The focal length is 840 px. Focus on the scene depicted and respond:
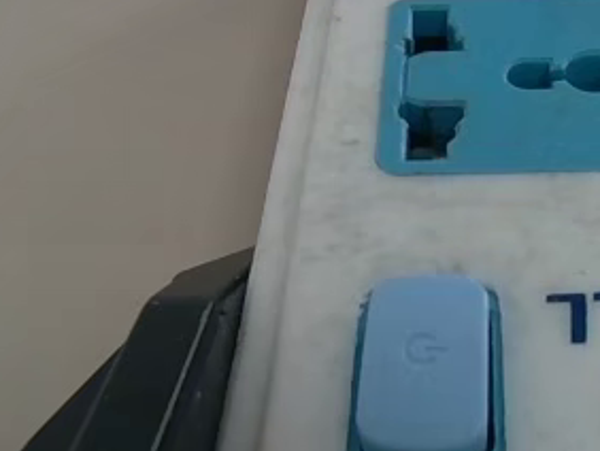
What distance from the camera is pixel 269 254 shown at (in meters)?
0.084

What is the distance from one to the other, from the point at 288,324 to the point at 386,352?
1.1 centimetres

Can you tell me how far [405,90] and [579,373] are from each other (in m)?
0.040

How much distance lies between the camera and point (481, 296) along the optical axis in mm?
71

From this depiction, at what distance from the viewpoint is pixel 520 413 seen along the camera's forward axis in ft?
0.219

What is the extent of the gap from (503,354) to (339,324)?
15 millimetres

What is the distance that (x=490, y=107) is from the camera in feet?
0.295

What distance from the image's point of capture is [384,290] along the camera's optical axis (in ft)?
0.239

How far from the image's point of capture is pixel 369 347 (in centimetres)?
7.0

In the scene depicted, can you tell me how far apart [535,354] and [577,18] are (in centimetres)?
4.8

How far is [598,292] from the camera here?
72 millimetres

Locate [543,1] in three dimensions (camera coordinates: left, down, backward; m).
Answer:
(-0.030, -0.028, -0.101)

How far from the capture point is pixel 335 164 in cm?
8.9

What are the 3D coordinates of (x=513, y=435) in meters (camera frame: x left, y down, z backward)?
(-0.017, 0.017, -0.066)

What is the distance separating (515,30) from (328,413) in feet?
0.175

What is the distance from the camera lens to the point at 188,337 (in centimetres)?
7.7

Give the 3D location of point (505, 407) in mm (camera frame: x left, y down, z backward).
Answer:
(-17, 15, -67)
